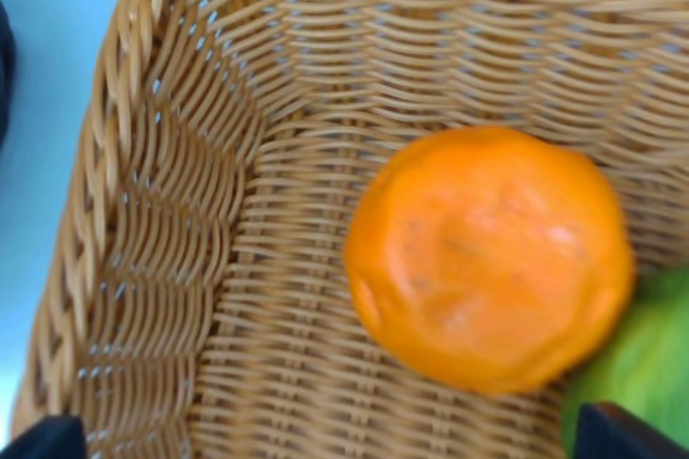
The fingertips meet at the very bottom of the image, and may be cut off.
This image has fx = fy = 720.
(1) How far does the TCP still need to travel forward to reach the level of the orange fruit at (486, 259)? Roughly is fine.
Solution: Looks like 6 cm.
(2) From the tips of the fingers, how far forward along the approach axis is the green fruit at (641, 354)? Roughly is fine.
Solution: About 6 cm.
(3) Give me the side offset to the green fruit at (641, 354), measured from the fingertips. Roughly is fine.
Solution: Looks like 8 cm right.
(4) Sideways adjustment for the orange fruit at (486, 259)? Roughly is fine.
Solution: About 4 cm right, I think.
